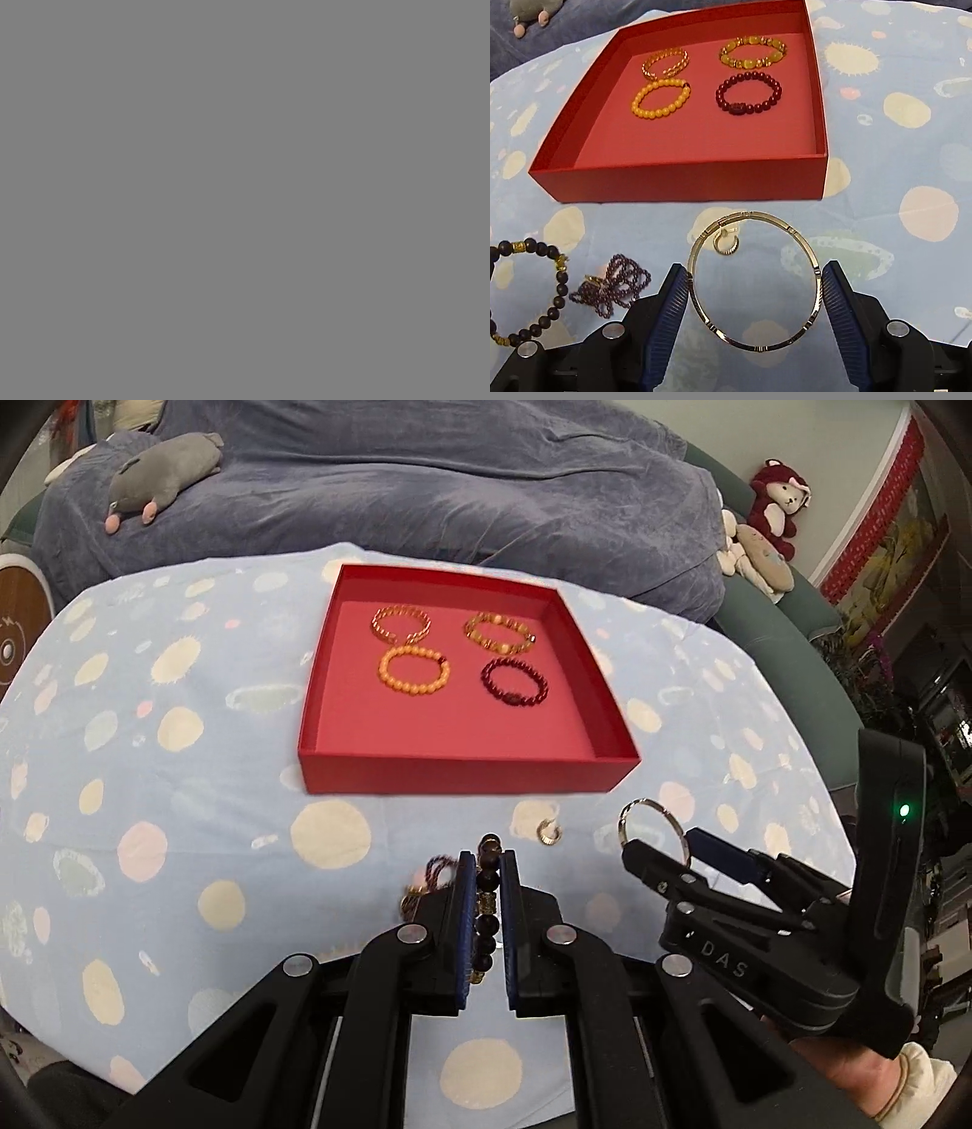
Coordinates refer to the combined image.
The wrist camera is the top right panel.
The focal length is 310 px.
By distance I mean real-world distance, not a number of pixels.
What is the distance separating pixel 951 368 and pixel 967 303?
0.14 meters

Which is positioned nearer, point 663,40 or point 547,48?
point 663,40

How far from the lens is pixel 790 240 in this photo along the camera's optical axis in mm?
205

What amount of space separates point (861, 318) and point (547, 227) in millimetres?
282

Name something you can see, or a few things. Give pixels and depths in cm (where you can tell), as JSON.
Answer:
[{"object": "gold hoop earring", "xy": [726, 244]}, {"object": "gold bangle", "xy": [755, 282]}, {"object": "red box", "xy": [685, 184], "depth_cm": 21.4}]

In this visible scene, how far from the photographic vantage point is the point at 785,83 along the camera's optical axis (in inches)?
11.38

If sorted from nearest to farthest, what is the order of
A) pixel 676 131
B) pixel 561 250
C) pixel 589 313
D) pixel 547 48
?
pixel 589 313 → pixel 561 250 → pixel 676 131 → pixel 547 48

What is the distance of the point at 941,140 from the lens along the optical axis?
217 millimetres

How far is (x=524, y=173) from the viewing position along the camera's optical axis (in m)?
0.31

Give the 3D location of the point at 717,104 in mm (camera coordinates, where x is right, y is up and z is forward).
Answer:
(-14, 89, 293)

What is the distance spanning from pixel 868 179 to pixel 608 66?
322 mm

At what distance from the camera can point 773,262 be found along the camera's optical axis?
0.20 metres

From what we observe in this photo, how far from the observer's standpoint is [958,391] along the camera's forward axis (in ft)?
0.17

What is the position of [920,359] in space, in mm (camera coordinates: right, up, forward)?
(47, -42, 58)

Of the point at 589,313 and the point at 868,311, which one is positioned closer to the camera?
the point at 868,311

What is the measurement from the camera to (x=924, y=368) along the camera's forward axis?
0.06 meters

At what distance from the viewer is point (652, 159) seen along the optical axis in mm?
271

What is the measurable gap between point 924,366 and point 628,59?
44.2cm
